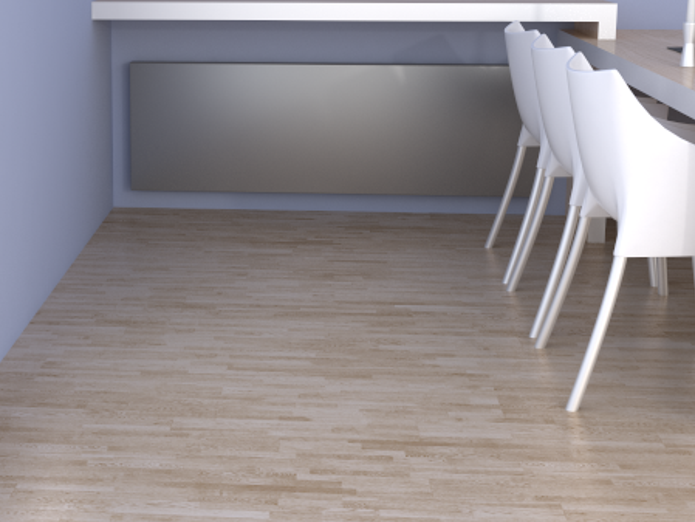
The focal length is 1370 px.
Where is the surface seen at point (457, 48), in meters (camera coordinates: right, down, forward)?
(0.42, -0.81, 5.29)

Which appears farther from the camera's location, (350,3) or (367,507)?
(350,3)

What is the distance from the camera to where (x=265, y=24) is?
5252 millimetres

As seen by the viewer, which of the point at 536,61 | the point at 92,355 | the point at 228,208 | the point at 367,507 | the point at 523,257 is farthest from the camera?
the point at 228,208

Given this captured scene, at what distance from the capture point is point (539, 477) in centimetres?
291

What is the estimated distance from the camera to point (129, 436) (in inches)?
120

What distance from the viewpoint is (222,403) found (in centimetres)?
326

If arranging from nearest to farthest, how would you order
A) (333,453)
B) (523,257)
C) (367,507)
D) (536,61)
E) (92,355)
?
1. (367,507)
2. (333,453)
3. (92,355)
4. (536,61)
5. (523,257)

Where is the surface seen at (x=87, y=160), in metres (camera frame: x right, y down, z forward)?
(-0.91, -0.35, 4.76)

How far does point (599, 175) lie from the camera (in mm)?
3313

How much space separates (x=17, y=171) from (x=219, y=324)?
0.72m

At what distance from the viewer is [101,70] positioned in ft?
16.5

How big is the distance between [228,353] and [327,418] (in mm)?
525

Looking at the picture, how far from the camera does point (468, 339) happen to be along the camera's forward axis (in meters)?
3.82

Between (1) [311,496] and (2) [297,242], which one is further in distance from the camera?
(2) [297,242]

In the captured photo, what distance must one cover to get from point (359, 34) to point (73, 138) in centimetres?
133

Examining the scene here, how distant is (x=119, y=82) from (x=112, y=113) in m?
0.13

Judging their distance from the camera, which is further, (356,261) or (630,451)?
(356,261)

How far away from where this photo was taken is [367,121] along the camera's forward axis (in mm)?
5270

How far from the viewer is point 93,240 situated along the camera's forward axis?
483 cm

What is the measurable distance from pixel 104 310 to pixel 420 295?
3.17 feet

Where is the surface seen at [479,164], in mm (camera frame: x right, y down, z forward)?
(496, -369, 5319)

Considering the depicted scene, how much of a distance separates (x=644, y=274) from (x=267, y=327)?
4.51 feet
